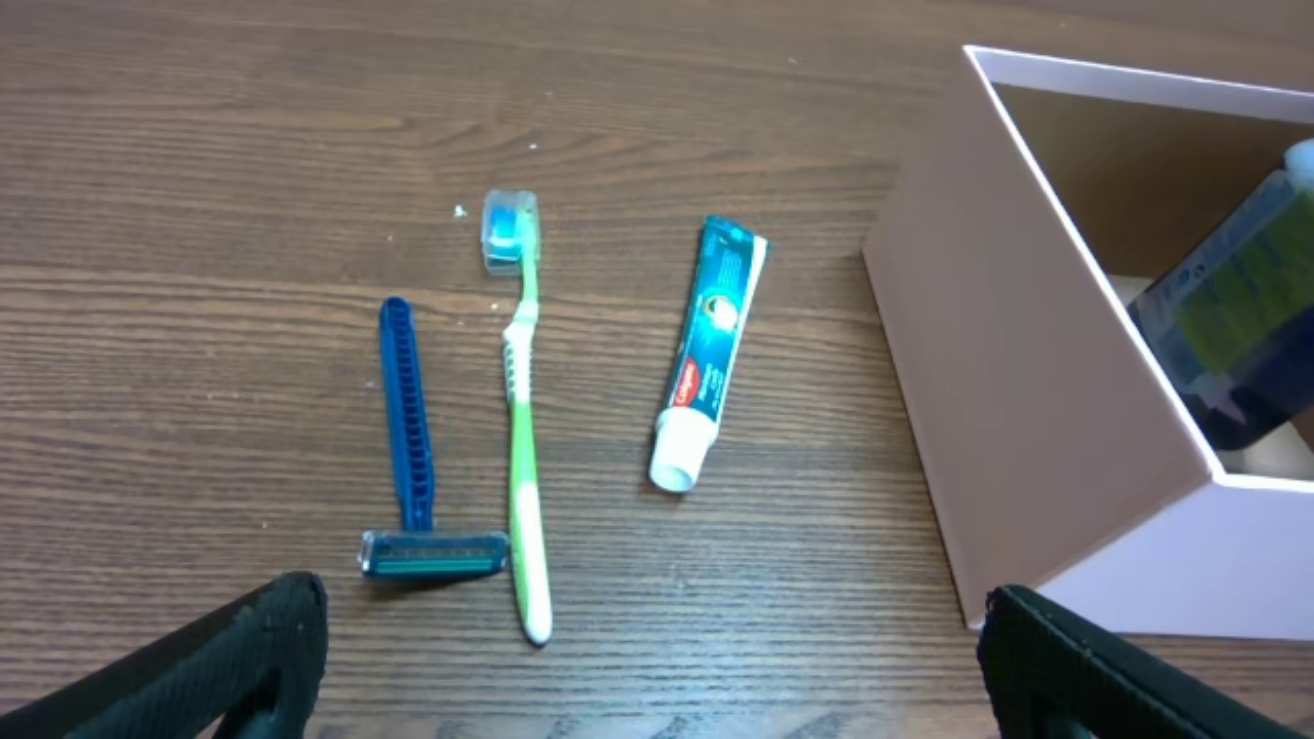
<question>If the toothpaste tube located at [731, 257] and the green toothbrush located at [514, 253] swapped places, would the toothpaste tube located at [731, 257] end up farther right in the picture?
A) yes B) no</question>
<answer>B</answer>
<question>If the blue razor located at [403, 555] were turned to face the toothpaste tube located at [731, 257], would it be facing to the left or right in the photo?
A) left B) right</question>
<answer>B</answer>
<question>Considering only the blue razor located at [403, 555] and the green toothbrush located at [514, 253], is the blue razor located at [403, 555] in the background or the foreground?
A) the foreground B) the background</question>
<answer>A</answer>
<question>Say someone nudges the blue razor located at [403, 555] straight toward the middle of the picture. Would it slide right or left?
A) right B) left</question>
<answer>A</answer>
